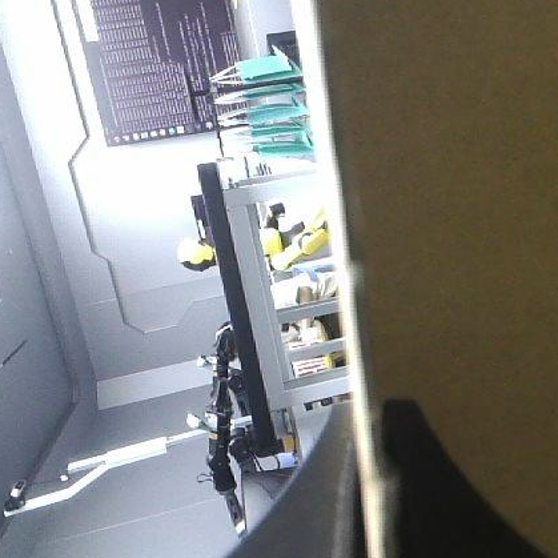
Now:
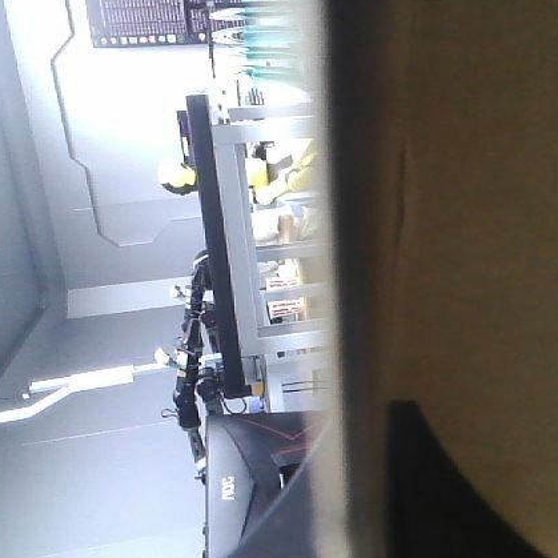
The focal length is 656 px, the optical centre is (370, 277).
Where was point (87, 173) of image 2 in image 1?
[109, 266]
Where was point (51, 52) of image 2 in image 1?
[68, 155]
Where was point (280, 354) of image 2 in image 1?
[308, 407]
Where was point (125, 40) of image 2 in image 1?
[137, 136]
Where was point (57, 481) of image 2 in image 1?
out of view
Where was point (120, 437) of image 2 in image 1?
[159, 522]
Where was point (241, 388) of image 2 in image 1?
[273, 444]
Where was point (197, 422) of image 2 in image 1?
[233, 484]
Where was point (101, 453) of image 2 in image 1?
[141, 541]
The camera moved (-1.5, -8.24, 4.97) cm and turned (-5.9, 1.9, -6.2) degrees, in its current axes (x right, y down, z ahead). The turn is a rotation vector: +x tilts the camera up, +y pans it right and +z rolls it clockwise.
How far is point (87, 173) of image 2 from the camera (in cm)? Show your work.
Match in image 1: (109, 266)
Lens distortion: small
Corrected for the turn = (109, 266) rotated by (5.9, -1.9, 6.2) degrees = (87, 167)
Shift in y = 167 − 173 = -6 px, too small to triangulate
Estimated depth ≈ 642.7 cm
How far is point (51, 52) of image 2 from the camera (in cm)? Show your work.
Match in image 1: (68, 155)
Lens distortion: small
Corrected for the turn = (68, 155) rotated by (5.9, -1.9, 6.2) degrees = (52, 46)
Shift in y = 46 − 52 = -6 px, too small to triangulate
Estimated depth ≈ 598.1 cm
